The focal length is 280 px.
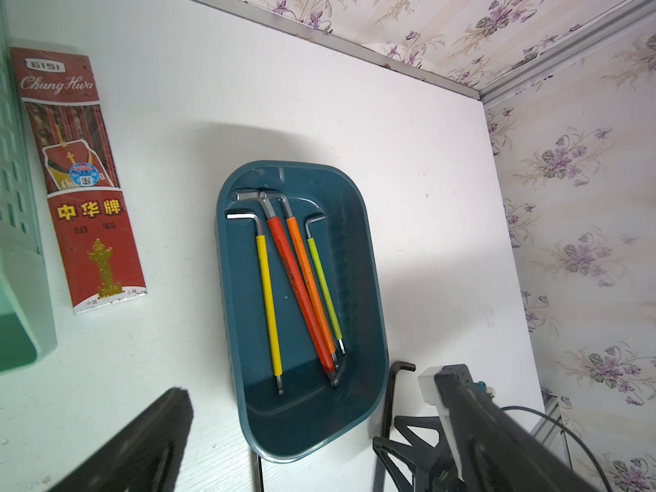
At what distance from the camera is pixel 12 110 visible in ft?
0.635

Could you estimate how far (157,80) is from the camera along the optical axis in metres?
0.270

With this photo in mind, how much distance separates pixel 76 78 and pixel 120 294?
0.170 m

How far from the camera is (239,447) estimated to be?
0.270m

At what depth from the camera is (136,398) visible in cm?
23.0

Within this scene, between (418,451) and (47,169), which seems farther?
(418,451)

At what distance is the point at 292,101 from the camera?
0.361m

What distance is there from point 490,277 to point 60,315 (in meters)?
0.673

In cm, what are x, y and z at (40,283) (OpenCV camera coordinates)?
(-20.2, 2.4, 19.0)

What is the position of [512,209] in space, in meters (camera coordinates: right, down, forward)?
(0.479, -0.089, 0.724)

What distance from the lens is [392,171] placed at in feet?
1.496

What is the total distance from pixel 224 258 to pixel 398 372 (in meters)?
0.306

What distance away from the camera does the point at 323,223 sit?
35.7cm

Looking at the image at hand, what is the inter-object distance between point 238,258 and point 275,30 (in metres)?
0.291

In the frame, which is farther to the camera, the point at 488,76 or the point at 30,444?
the point at 488,76

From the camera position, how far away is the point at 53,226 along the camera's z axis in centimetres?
20.2

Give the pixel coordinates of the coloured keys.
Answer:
[300,289]

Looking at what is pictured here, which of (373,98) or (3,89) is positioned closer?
(3,89)
